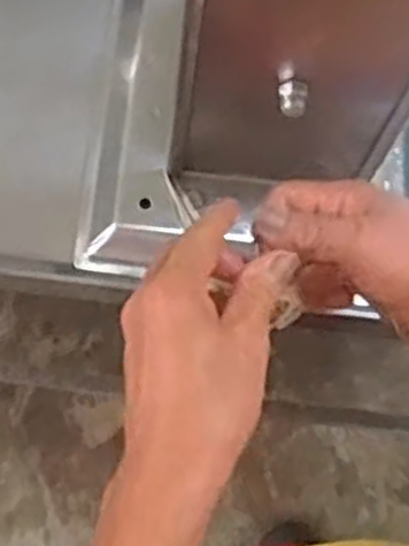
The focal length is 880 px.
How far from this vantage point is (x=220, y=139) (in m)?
0.605

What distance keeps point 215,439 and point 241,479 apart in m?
0.982

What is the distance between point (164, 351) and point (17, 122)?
291mm

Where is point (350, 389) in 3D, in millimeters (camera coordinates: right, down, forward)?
(215, 166, 1370)

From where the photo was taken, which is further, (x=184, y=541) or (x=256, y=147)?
(x=256, y=147)

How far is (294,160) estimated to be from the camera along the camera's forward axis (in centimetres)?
61.4

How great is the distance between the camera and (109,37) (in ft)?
2.134

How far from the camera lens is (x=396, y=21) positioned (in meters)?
0.566

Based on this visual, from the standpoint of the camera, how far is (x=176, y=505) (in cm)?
39.7

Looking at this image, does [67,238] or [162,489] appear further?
[67,238]

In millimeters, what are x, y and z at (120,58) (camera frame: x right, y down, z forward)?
(-63, -162, 644)

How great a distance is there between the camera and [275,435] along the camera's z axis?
54.63 inches

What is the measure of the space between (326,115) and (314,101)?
13 mm

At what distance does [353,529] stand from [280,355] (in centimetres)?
26.4

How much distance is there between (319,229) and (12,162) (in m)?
0.269

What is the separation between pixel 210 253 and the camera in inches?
18.12

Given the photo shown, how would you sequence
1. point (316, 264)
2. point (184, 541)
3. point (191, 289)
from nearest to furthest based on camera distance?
1. point (184, 541)
2. point (191, 289)
3. point (316, 264)

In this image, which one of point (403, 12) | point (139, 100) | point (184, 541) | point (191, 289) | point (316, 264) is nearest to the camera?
point (184, 541)

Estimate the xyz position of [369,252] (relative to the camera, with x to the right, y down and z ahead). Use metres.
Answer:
(0.083, -0.012, 0.459)

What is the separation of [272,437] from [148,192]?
0.850 meters

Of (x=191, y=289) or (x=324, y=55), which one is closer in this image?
(x=191, y=289)

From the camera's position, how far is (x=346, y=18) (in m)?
0.578

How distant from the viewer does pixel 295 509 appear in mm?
1387
